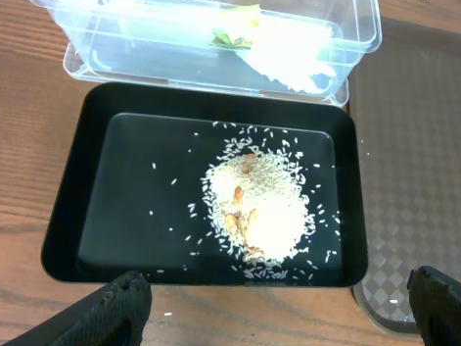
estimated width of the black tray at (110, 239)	189 millimeters
